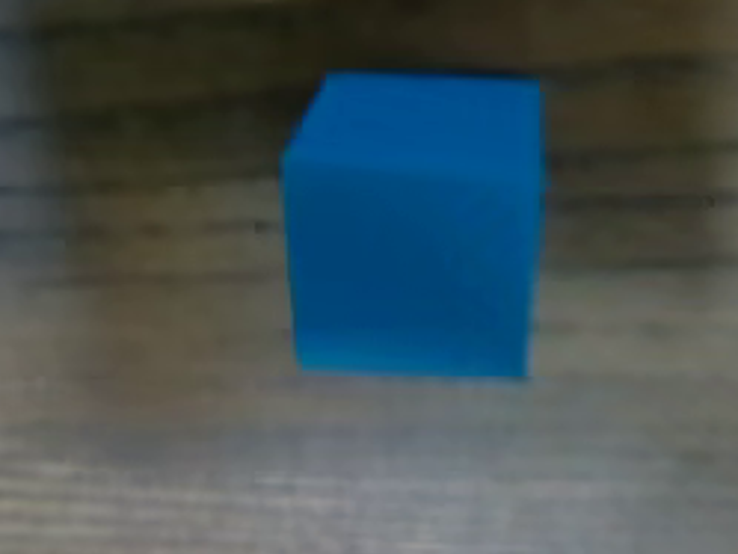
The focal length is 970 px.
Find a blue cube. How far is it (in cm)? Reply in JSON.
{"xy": [419, 223], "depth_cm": 9.7}
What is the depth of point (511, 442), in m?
0.145
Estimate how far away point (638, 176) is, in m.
0.121
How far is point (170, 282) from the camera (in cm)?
13.4
